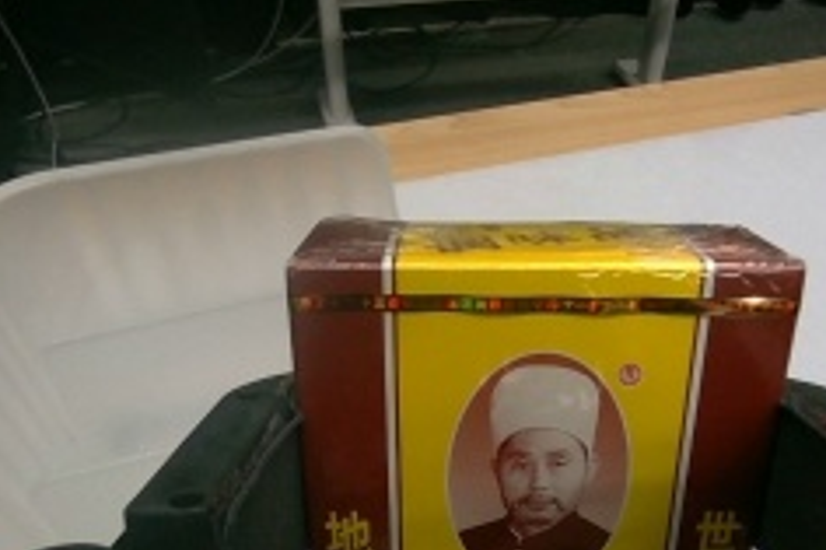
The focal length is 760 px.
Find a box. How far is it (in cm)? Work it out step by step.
Position in the image: (544, 362)
Opposite edges: (308, 509), (752, 518)
Size in the image = sqrt((752 - 308)^2 + (518 - 509)^2) = 444 px
Actual size ≈ 5.3 cm
Depth = focal length * actual size / size in the image = 760 * 5.3 / 444 = 9.1 cm
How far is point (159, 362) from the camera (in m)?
0.231
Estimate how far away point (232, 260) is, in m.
0.250
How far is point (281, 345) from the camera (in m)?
0.240
